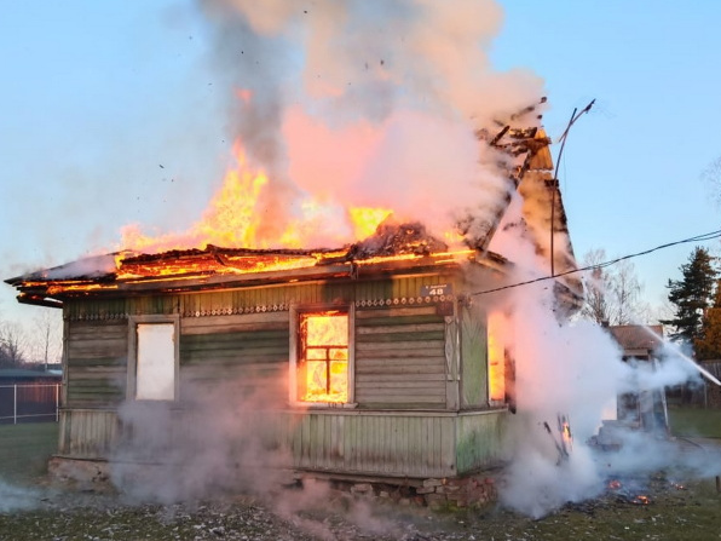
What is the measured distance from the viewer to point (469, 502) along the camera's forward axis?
10834 mm

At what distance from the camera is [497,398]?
493 inches

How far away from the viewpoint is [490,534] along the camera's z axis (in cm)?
951

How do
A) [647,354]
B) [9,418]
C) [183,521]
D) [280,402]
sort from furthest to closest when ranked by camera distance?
[9,418] > [647,354] > [280,402] > [183,521]

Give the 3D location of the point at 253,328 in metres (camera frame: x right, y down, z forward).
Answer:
(-1.80, 0.97, 12.51)

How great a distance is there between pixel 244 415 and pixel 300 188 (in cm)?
396

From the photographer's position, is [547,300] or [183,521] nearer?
[183,521]

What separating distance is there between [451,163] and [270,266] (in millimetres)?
3314

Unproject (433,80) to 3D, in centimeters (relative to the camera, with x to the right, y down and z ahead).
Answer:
(123, -321, 1268)

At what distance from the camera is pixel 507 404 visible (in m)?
12.6

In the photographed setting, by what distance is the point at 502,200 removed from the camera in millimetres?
11513

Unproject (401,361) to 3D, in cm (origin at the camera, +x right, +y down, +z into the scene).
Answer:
(61, 137, 1129)

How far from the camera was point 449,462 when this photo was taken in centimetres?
1076

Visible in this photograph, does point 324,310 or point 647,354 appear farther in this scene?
point 647,354

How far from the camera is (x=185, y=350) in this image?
13.0 m

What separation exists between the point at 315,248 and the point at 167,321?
3363 mm

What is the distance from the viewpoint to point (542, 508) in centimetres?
1097

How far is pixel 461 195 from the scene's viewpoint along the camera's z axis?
11.4 metres

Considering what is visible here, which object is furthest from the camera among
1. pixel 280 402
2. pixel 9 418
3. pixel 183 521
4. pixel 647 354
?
pixel 9 418

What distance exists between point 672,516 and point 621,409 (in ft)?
44.8

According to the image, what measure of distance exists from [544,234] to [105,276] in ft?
27.5

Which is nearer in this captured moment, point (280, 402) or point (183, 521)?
point (183, 521)

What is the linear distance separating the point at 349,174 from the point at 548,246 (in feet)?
15.5
